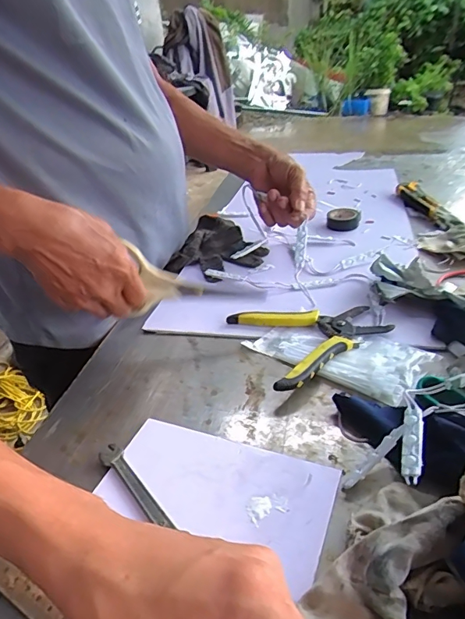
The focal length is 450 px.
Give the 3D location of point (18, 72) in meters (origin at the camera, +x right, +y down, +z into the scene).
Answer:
(-0.208, -0.230, 0.440)

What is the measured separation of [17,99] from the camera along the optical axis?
1.465 feet

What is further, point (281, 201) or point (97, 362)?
point (281, 201)

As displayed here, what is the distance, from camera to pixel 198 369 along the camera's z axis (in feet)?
1.498

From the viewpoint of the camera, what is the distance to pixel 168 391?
0.433 meters

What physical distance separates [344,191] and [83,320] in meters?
0.589

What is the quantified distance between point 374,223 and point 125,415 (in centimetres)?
51.5

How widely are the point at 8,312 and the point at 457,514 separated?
50.1cm

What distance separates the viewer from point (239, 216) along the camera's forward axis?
0.799 meters

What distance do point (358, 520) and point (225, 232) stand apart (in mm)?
483

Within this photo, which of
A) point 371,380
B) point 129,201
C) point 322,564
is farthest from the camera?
point 129,201

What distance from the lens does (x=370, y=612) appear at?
0.243 m

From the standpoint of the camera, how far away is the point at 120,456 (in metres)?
0.361

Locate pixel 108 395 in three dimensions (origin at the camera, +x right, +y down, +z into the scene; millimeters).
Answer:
(-118, 82, 434)

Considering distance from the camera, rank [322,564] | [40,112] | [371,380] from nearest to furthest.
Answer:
[322,564] → [371,380] → [40,112]

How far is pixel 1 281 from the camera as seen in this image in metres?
0.516

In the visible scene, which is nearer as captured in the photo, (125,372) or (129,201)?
(125,372)

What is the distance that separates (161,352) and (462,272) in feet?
1.321

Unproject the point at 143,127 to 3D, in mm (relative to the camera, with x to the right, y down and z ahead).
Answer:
(-99, -203, 506)

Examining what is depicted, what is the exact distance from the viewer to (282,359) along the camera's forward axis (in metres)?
0.458

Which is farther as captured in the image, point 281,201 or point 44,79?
point 281,201

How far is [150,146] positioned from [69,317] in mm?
214

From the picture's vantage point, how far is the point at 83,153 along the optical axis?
1.548 feet
